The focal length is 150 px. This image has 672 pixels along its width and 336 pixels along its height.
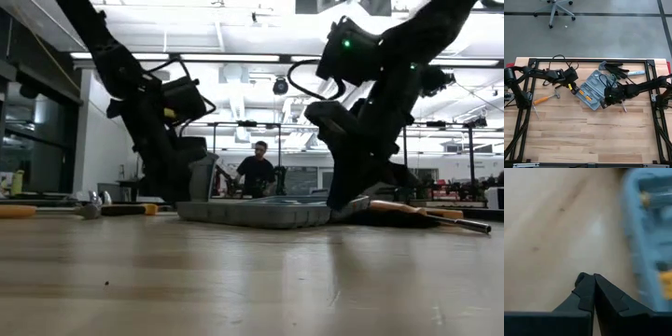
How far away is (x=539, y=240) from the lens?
0.102 m

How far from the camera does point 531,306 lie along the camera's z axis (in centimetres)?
9.6

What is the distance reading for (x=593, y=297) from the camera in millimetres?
71

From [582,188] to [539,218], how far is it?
39 millimetres

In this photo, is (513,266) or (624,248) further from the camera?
(624,248)

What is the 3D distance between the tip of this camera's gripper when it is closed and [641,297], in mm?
38

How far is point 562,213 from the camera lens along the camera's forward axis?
108mm

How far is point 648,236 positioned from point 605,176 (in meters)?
0.058

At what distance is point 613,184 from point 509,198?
0.255 ft

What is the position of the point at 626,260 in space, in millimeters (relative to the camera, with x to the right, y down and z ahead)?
(29, 6, 116)

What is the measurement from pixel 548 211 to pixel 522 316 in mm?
85

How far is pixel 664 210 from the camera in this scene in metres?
0.121

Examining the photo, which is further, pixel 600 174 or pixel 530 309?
pixel 600 174

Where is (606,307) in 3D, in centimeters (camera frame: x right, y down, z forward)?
(0.9, 2.7, 7.3)

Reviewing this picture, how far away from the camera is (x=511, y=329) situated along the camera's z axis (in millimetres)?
35

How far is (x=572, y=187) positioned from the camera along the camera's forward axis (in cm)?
11.2

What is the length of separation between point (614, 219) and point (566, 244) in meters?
0.041

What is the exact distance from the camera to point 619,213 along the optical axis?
0.389 ft

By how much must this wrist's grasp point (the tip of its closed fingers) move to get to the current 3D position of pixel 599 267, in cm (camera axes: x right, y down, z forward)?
(0.5, -0.9, 0.0)

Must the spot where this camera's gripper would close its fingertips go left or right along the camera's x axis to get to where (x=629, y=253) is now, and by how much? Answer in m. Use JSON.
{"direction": "right", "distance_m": 0.028}

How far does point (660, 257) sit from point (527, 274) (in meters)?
0.099

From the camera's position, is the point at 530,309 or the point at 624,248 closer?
the point at 530,309

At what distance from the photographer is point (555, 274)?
4.00 inches

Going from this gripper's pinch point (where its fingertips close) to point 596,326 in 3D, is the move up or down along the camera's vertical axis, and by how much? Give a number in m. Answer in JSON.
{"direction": "down", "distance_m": 0.031}

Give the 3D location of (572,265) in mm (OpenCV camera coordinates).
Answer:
(-11, 10, 105)
